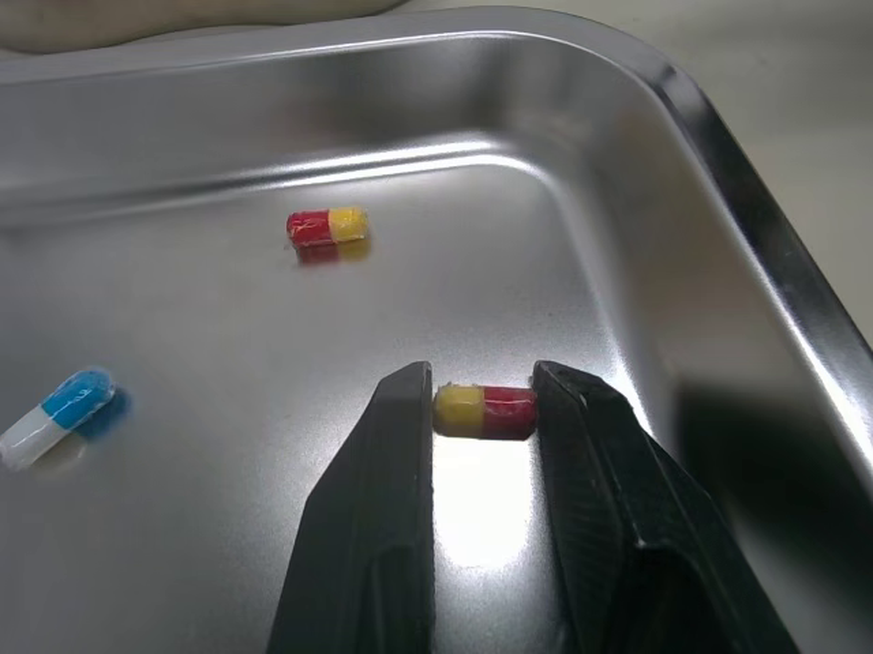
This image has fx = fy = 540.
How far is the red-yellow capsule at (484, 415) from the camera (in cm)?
10.2
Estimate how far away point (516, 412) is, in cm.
9.9
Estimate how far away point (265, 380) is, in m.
0.110
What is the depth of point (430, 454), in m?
0.073
